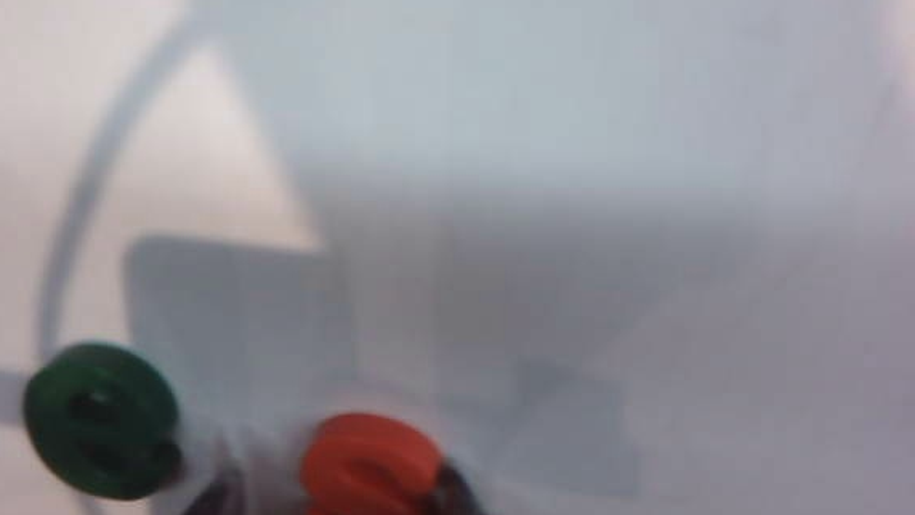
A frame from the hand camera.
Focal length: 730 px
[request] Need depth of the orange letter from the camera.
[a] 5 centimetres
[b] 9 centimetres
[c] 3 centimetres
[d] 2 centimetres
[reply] b
